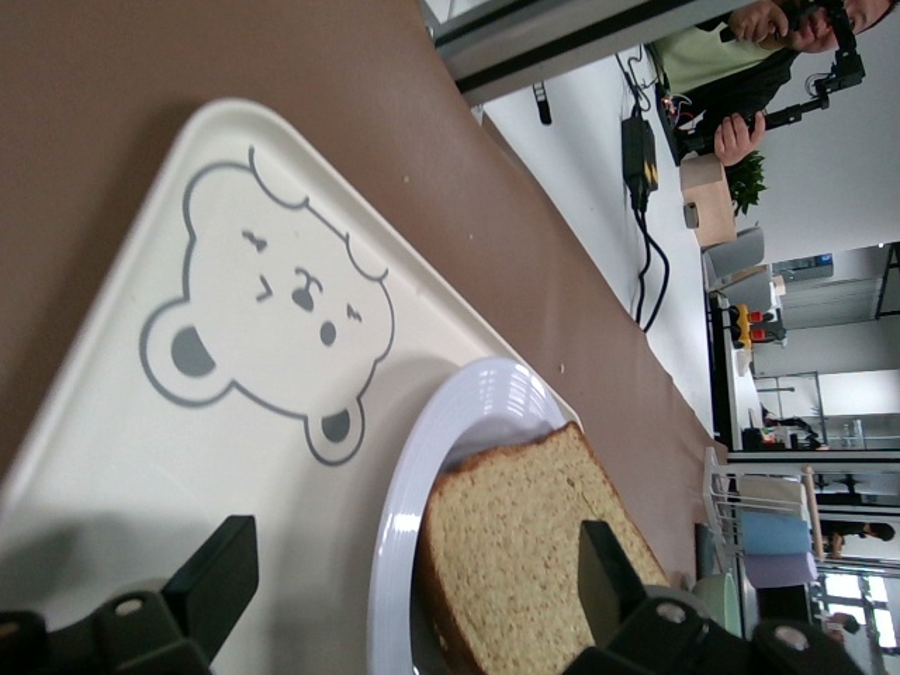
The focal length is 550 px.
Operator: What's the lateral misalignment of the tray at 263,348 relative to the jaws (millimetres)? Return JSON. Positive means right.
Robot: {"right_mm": -61}
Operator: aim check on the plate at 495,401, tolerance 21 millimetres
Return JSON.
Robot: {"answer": false}
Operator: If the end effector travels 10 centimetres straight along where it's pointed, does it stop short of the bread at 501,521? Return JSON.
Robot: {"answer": false}
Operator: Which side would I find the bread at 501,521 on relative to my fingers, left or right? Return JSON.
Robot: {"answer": "right"}
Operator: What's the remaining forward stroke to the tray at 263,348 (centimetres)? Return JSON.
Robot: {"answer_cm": 4.4}
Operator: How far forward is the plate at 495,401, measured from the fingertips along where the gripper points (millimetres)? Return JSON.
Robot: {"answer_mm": 120}
